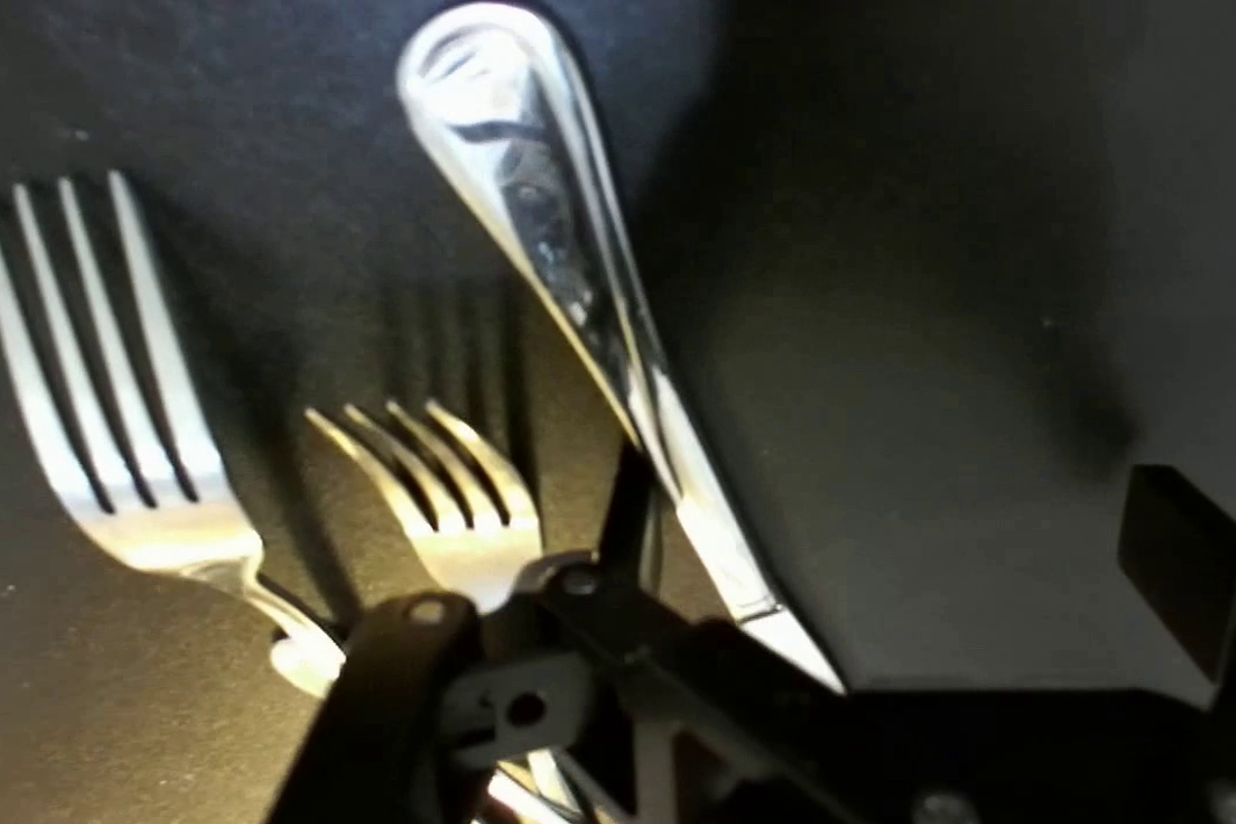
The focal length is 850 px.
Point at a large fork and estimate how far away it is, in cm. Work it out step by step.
Pixel: (145, 494)
Opposite edges: (55, 492), (205, 423)
Apparent span = sqrt((205 - 55)**2 + (492 - 423)**2) = 165 px
Actual span ~ 2.6 cm
Distance from the camera = focal length * actual span / apparent span = 850 * 2.6 / 165 = 13.4 cm
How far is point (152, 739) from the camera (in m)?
0.191
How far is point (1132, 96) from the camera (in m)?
0.120
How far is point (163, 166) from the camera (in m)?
0.117
